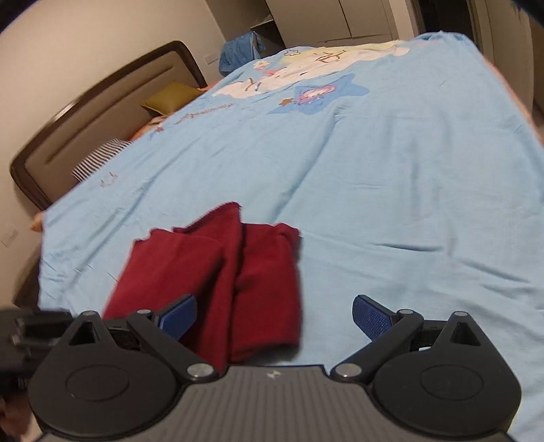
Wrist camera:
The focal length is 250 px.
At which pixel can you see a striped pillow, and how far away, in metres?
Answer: (x=98, y=159), 1.22 m
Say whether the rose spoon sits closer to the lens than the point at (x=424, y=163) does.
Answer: Not in this picture.
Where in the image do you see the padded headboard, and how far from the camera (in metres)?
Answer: (x=101, y=126), 1.40 m
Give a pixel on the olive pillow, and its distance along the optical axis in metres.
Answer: (x=170, y=99), 1.61 m
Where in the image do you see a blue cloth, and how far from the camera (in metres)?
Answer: (x=239, y=50), 2.11 m
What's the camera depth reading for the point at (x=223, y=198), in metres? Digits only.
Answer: 0.44
